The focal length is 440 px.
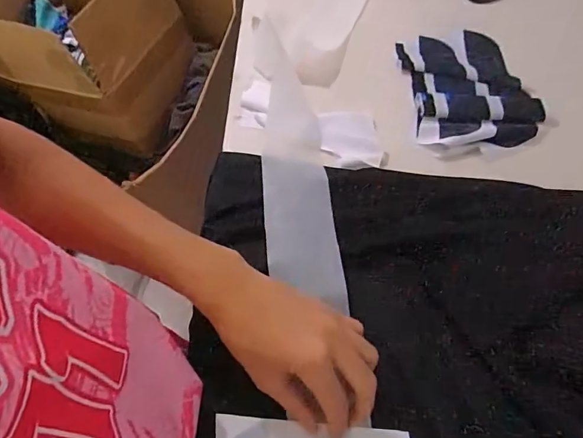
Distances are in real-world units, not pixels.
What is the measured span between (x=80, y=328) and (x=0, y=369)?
59 millimetres

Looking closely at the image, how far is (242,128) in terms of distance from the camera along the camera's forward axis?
492mm

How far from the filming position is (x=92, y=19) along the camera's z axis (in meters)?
1.021

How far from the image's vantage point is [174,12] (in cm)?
99.0

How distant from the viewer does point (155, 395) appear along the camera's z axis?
0.938 feet

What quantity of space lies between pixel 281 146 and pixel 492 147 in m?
0.243

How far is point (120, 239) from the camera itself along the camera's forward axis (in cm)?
31.3

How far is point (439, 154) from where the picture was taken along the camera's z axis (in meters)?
0.488

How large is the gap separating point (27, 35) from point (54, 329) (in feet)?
2.500

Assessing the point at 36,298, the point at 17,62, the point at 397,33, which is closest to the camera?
the point at 36,298

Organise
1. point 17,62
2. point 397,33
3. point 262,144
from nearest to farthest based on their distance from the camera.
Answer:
point 262,144 < point 397,33 < point 17,62

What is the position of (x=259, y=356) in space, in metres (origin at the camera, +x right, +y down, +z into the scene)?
(-0.022, 0.096, 0.305)

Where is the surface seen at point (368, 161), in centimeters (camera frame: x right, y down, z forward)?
(8.3, -6.2, 47.2)

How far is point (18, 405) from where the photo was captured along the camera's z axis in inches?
7.23

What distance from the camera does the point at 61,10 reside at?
102.7cm

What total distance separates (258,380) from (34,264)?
17.4 centimetres

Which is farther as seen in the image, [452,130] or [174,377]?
[452,130]

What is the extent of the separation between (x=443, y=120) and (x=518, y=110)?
9.9 cm

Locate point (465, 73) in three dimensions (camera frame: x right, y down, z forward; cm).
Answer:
(21.6, -18.0, 54.4)

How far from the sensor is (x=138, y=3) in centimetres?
98.7

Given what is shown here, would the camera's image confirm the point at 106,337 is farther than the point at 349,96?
No

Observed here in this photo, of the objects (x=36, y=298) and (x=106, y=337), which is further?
(x=106, y=337)

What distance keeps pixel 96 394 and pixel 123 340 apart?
3.6 centimetres
